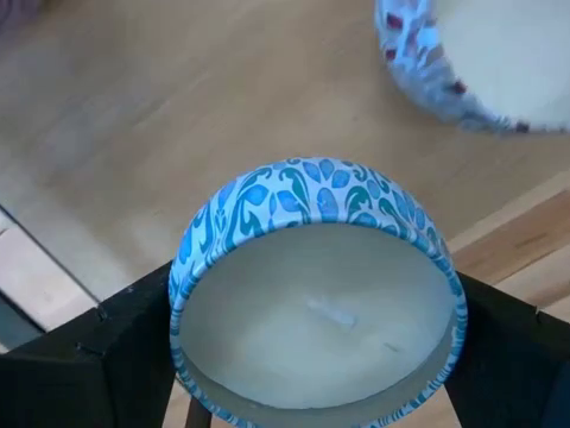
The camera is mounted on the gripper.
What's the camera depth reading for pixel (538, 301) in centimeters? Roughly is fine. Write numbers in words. thirty-one centimetres
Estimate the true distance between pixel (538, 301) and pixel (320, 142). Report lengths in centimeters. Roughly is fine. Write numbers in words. twenty-two centimetres
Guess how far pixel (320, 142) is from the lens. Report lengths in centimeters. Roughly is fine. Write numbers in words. twenty-six centimetres
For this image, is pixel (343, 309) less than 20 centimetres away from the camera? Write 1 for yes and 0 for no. 1
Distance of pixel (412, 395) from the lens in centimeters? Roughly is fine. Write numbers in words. nine centimetres
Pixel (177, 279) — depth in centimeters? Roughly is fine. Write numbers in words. eight centimetres
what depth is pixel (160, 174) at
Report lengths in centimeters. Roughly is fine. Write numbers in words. twenty-six centimetres
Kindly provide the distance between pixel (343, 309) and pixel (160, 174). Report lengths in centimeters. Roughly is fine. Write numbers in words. twenty centimetres
